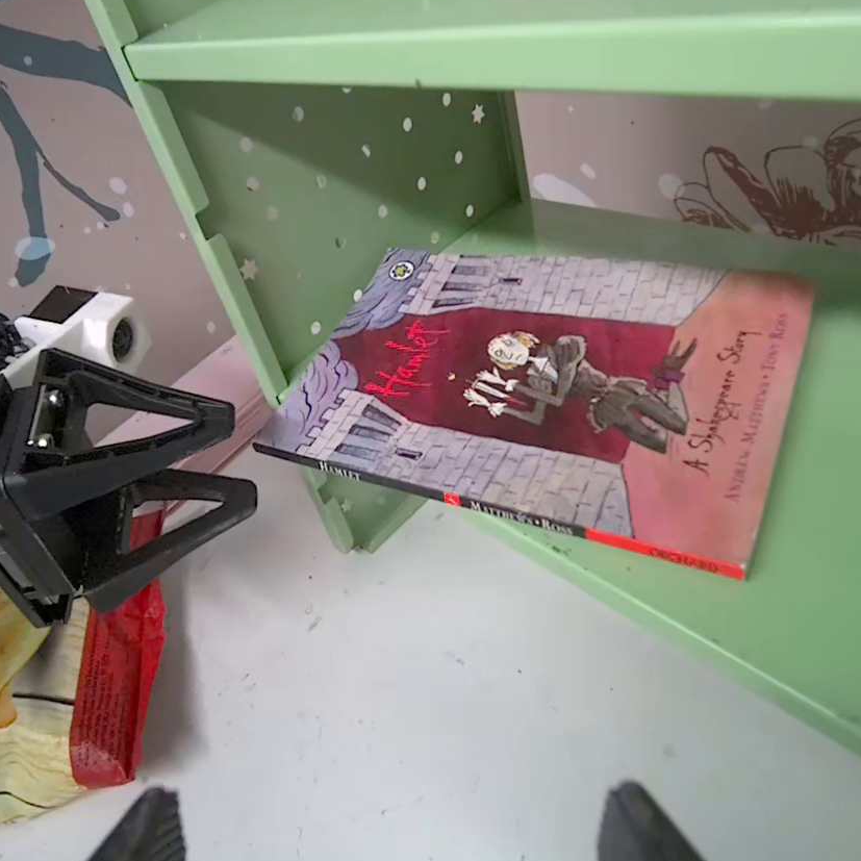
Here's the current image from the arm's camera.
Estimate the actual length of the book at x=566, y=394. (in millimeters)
around 195 millimeters
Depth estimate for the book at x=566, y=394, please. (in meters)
around 0.270 meters
